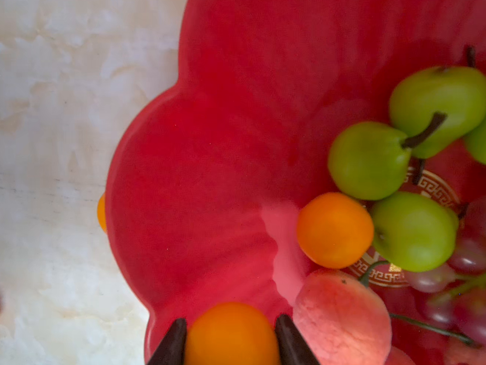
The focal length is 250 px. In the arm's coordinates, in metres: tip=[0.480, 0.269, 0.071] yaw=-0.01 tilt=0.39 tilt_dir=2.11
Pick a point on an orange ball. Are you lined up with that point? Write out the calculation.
Orange ball: pixel (231, 360)
Where the gripper would land: (228, 330)
Error right in the image ≈ 0.005 m
Error up in the image ≈ 0.004 m
Image right, in the arm's axes = (cos(yaw), sin(yaw)) = (cos(-0.01), sin(-0.01)) = (1.000, -0.010)
Image up, in the arm's axes = (-sin(yaw), cos(yaw)) = (0.010, 1.000)
Move = error right × image right + error up × image up = 0.005 × (1.000, -0.010) + 0.004 × (0.010, 1.000) = (0.005, 0.004) m
Target = tip + move = (0.480, 0.269) + (0.005, 0.004) = (0.485, 0.273) m
Length of the move = √(0.005² + 0.004²) = 0.006 m
Lined up (within 0.02 m)? 0.006 < 0.02, so yes
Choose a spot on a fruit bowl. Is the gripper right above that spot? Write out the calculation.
Fruit bowl: pixel (212, 131)
Where the gripper would land: (228, 330)
Error right in the image ≈ -0.011 m
Error up in the image ≈ 0.071 m
Image right, in the arm's axes = (cos(yaw), sin(yaw)) = (cos(-0.01), sin(-0.01)) = (1.000, -0.010)
Image up, in the arm's axes = (-sin(yaw), cos(yaw)) = (0.010, 1.000)
Move = error right × image right + error up × image up = -0.011 × (1.000, -0.010) + 0.071 × (0.010, 1.000) = (-0.010, 0.071) m
Target = tip + move = (0.480, 0.269) + (-0.010, 0.071) = (0.470, 0.340) m
Length of the move = √((-0.010)² + 0.071²) = 0.072 m
Lined up (within 0.02 m)? 0.072 ≥ 0.02, so no
